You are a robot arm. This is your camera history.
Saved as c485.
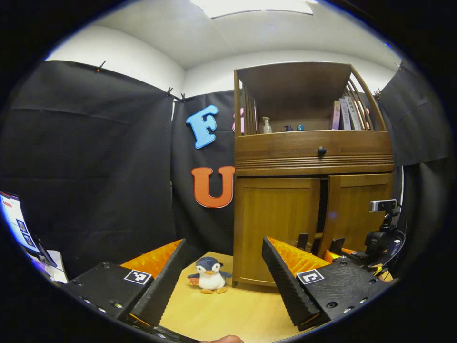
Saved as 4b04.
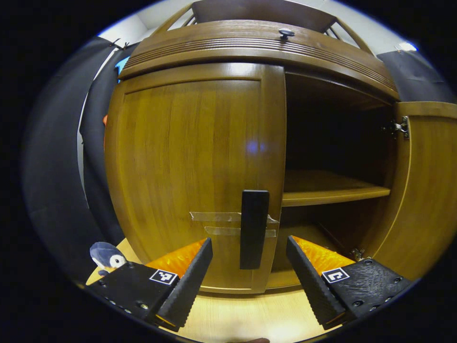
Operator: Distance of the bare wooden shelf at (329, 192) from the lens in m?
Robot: About 0.208 m.
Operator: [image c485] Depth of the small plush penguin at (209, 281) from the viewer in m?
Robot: About 0.454 m.
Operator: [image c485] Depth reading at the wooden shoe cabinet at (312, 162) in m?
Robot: About 0.392 m.
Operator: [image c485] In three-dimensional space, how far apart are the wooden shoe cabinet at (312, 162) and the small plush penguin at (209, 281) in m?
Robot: About 0.617 m.
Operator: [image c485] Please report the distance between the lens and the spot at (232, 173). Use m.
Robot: About 0.901 m.
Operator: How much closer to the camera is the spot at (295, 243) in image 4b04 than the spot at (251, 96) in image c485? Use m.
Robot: 0.637 m.
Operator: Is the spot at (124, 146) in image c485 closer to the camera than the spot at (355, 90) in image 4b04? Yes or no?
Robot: No.
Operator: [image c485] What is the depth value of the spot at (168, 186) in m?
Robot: About 0.934 m.
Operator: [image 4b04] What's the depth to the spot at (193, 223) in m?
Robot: About 0.207 m.
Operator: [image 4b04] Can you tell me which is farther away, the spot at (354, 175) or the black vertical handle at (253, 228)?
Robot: The spot at (354, 175).
